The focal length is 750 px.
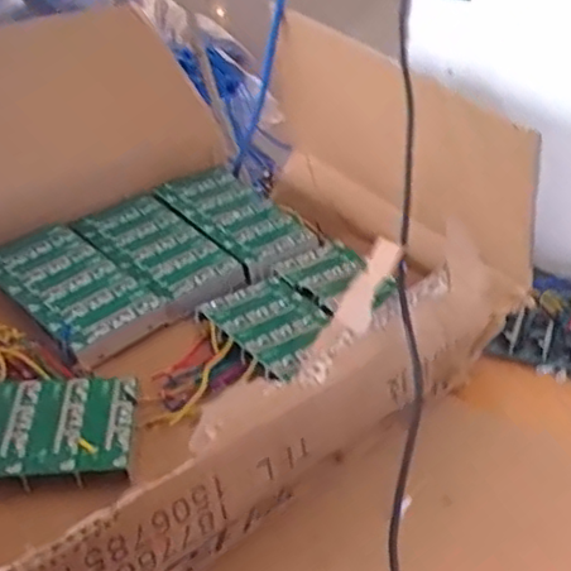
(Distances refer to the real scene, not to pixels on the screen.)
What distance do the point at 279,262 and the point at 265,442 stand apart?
0.25m

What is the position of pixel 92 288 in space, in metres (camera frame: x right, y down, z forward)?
(-0.157, 0.003, 0.647)

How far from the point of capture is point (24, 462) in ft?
1.67

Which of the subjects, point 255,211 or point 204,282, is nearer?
point 204,282

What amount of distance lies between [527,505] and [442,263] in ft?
0.64

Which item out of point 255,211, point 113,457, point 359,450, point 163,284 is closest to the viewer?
point 113,457

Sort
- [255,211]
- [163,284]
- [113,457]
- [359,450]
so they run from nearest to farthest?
[113,457] < [359,450] < [163,284] < [255,211]

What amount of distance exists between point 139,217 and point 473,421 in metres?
0.36

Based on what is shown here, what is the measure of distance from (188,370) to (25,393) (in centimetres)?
11.5

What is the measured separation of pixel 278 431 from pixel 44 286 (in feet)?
0.94

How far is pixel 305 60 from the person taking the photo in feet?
2.51

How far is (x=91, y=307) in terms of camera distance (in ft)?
2.07

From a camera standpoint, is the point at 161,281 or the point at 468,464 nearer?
the point at 468,464

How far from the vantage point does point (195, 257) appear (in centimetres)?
68.5

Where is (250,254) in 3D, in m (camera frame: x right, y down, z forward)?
(-0.030, -0.028, 0.690)

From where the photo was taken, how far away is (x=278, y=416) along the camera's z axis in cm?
46.8

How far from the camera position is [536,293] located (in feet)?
2.36

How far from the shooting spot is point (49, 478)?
0.51m

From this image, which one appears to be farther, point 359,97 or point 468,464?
point 359,97

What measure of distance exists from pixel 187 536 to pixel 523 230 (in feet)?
1.21

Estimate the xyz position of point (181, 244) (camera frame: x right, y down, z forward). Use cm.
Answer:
(-9.3, -3.7, 70.2)

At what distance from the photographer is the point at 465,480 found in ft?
1.86

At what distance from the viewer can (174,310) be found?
2.144ft
